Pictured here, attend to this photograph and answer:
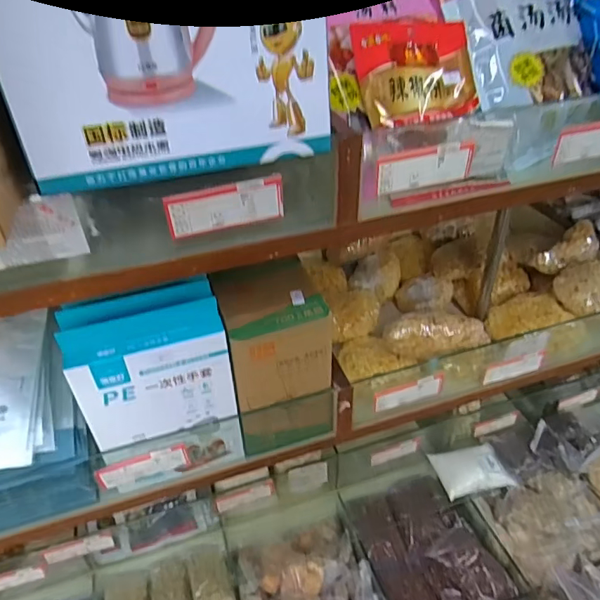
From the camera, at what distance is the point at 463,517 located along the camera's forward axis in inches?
32.98

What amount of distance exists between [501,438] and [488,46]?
25.06 inches

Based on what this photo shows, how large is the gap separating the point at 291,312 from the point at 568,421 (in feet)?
2.213

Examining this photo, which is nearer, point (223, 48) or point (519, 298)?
point (223, 48)

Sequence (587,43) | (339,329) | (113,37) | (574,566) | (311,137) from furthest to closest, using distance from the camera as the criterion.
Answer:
(574,566) > (339,329) > (587,43) > (311,137) > (113,37)

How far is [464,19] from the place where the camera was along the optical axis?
0.507m

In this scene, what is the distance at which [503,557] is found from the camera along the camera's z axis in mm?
764

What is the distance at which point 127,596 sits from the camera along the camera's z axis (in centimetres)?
74.5

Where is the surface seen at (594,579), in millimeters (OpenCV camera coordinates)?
(411, 390, 690)

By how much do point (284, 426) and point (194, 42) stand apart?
0.410 m

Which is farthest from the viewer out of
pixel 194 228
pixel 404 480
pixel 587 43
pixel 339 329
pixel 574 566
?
pixel 404 480

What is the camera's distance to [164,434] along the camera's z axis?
0.508 meters

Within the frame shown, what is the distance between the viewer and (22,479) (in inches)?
18.09

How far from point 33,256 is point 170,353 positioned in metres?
0.141

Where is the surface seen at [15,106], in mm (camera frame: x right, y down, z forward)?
(-160, -109, 278)

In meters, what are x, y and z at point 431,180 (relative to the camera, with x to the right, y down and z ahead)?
(0.115, -0.105, 0.433)

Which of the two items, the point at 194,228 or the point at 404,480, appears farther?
the point at 404,480

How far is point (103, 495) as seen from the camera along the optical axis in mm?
541

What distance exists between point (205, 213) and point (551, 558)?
723 millimetres

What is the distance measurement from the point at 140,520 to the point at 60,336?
45.5 cm

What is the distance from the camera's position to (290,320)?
1.606 feet

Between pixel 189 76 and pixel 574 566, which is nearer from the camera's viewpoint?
pixel 189 76

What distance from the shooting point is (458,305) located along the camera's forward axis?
0.754 meters
